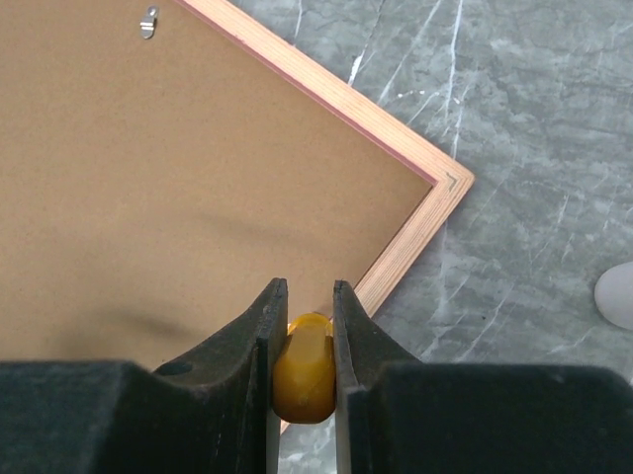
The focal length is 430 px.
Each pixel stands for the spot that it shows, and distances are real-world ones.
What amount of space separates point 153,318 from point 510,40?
265mm

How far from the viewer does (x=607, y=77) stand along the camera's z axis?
24.7cm

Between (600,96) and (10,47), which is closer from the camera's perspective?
(600,96)

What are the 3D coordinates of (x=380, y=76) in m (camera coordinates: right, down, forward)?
(0.039, -0.097, 0.258)

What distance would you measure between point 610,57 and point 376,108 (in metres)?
0.148

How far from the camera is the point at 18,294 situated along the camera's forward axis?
244 millimetres

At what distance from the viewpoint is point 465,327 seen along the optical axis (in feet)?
0.761

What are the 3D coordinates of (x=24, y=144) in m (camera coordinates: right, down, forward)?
(-0.178, -0.056, 0.264)

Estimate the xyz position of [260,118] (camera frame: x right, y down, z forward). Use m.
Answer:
(-0.033, -0.070, 0.254)

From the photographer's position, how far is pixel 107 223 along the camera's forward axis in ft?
0.812

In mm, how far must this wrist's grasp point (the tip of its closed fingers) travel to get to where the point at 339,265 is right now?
86

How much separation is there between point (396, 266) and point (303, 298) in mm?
53

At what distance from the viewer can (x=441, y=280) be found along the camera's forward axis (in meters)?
0.237

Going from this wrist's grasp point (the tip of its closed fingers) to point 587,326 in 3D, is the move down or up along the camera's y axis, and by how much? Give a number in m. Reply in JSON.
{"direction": "down", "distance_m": 0.031}

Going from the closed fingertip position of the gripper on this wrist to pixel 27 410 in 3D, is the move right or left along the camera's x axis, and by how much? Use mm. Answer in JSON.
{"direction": "left", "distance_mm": 20}

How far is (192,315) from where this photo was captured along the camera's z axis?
235 mm

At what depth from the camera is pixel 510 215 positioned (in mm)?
239

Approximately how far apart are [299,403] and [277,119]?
19.2 centimetres

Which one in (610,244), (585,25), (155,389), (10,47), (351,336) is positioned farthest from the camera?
(10,47)

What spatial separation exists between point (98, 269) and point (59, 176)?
2.49 inches

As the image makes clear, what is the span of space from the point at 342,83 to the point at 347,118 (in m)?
0.020

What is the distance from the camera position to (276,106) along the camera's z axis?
0.254 meters

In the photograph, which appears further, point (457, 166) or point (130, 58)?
point (130, 58)

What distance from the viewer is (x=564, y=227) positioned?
236 millimetres

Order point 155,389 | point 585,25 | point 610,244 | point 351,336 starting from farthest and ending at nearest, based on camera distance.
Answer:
point 585,25 → point 610,244 → point 351,336 → point 155,389

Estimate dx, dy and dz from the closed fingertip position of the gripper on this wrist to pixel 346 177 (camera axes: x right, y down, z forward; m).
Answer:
(0.019, -0.052, 0.093)

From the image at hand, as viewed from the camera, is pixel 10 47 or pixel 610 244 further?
pixel 10 47
